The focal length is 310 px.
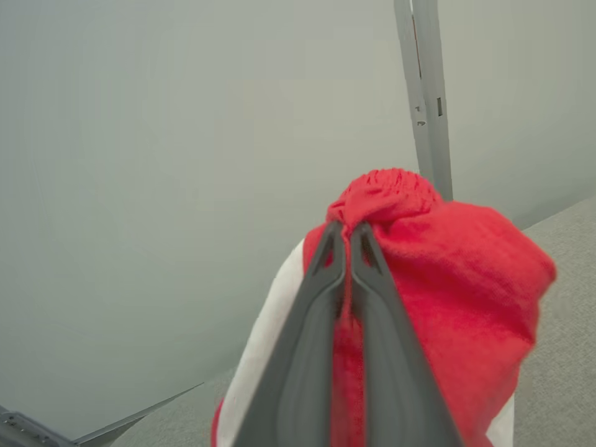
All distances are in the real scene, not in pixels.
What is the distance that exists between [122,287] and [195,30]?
1.524 feet

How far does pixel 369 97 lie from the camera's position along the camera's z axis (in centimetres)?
51.4

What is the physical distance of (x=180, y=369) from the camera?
0.724 metres

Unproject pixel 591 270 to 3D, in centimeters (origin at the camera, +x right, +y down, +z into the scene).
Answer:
(33.2, 5.4, 30.3)

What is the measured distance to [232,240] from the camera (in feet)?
1.968

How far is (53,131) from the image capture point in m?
0.460

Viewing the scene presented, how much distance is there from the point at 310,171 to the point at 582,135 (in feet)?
2.170

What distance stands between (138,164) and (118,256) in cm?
17.9

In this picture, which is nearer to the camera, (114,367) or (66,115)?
(66,115)

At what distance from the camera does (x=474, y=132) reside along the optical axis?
582mm

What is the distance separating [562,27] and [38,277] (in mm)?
1066

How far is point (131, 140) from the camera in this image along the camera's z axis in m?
0.485

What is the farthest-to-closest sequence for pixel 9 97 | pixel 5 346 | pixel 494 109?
pixel 5 346
pixel 494 109
pixel 9 97

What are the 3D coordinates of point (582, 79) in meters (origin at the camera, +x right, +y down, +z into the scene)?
(0.607, -0.309, 0.561)

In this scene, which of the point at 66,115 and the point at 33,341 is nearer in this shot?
the point at 66,115

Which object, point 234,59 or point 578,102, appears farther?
point 578,102

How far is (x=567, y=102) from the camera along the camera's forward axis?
580 mm

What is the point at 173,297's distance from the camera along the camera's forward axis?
0.636 meters

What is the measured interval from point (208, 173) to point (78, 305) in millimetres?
357

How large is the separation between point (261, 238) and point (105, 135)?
0.981ft

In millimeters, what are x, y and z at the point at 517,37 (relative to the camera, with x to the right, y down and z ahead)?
(406, -347, 501)

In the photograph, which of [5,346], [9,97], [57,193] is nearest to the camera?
[9,97]

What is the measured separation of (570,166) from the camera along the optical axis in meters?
0.664
